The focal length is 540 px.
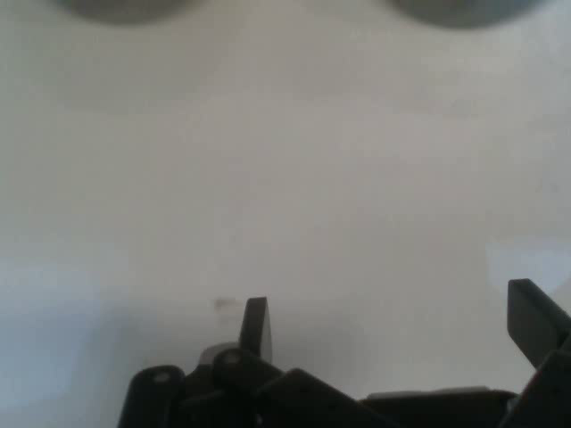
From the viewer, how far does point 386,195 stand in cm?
33.7

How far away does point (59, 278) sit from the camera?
0.339 metres

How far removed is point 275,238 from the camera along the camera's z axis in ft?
1.108

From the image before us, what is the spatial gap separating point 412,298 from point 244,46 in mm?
189

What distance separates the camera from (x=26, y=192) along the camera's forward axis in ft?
1.106

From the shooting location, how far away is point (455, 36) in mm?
336

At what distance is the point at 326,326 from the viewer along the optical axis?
0.341 m

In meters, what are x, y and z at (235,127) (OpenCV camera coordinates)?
(-0.031, -0.054, 0.337)

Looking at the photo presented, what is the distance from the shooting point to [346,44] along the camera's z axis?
33.5 cm

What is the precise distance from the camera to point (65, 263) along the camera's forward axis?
0.339 meters

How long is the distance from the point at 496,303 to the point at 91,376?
0.846ft

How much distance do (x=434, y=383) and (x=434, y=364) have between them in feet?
0.041

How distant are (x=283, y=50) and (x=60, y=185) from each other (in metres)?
0.161

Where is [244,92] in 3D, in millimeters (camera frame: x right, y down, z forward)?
(-26, -75, 336)

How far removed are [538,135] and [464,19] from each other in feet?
0.281

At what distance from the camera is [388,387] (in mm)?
343

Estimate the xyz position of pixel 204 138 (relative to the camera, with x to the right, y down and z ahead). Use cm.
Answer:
(-5.1, -4.7, 33.7)

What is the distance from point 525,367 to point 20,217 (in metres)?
0.329
